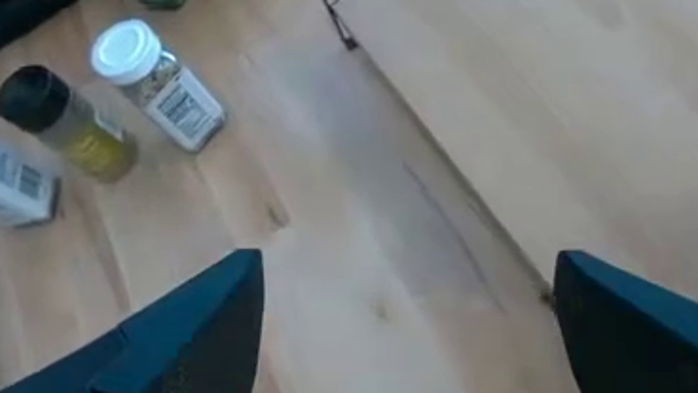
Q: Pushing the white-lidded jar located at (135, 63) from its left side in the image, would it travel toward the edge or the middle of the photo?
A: The middle
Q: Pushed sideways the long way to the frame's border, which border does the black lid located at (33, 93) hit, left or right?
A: Right
